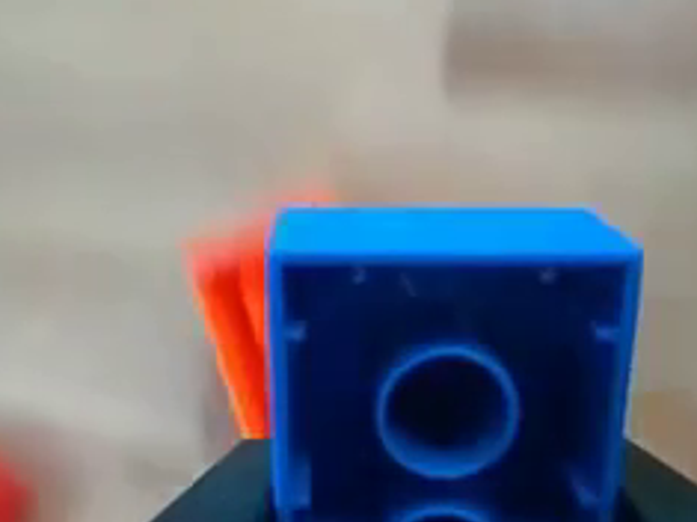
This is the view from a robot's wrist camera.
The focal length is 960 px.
Give me the range from the camera to the blue block at (446, 458). about 84 millimetres
The blue block at (446, 458) is how far from the spot at pixel (369, 342)? about 12 millimetres
Tell me: the spot at pixel (324, 90) or the spot at pixel (369, 342), which is nearer the camera? the spot at pixel (369, 342)
Along the viewing direction, how far away is the spot at pixel (134, 235)? about 247 millimetres
In terms of distance from the camera, does the spot at pixel (461, 514) exceed the spot at pixel (206, 1)? nope
Find the distance between the spot at pixel (597, 37) and the spot at pixel (134, 235). about 122 millimetres
Estimate the camera's range to the spot at pixel (597, 37). about 223 millimetres
How far is it from the spot at pixel (271, 185) over to the spot at pixel (461, 514)? about 163 millimetres
